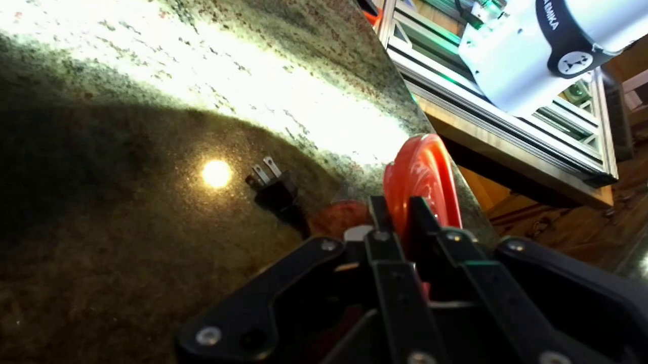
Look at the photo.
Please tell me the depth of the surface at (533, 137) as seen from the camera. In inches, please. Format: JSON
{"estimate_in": 22.7}
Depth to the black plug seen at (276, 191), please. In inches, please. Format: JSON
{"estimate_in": 10.3}
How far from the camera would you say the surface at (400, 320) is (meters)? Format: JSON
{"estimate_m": 0.081}
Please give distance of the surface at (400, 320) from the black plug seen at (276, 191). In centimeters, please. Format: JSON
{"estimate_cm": 18.9}
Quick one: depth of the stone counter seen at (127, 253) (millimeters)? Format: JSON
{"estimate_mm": 224}
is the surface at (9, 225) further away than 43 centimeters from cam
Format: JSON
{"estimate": false}
